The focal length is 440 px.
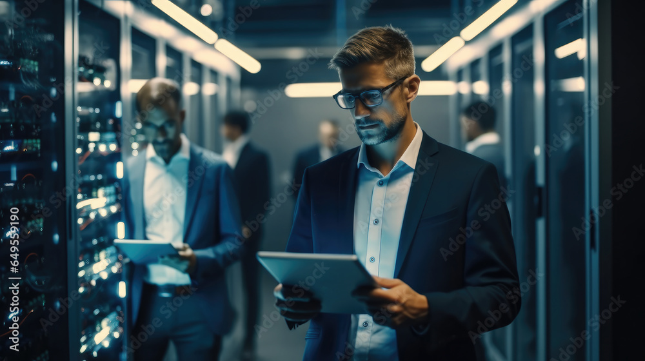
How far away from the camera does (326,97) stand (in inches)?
120

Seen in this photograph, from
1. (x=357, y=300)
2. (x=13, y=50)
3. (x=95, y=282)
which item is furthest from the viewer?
(x=95, y=282)

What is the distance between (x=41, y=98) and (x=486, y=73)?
9.55 ft

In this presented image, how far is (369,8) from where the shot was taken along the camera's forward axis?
3.08 m

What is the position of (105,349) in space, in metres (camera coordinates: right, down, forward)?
(-1.49, 1.16, 3.04)

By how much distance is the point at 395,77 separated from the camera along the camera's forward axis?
1.62 meters

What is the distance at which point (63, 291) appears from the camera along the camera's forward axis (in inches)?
104

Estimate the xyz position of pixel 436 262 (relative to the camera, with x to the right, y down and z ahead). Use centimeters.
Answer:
(38, 28, 149)

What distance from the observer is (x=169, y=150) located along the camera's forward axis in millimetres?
2754

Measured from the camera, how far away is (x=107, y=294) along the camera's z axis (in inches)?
120

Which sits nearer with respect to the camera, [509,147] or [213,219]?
[213,219]

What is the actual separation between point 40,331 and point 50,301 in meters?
0.18

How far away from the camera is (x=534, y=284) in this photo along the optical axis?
9.98 feet

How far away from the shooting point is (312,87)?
9.96 ft

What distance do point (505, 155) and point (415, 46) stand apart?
102 cm

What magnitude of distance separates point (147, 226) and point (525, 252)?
2.59 m

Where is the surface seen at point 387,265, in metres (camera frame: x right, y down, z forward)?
(0.23, 0.31, 1.59)

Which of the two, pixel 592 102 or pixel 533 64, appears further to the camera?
pixel 533 64

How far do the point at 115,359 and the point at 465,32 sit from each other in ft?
10.9

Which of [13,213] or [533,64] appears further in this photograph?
[533,64]

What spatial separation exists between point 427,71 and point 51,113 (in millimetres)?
2319

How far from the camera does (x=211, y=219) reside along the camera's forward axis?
8.80 ft

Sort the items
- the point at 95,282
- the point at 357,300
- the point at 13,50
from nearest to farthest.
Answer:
the point at 357,300
the point at 13,50
the point at 95,282
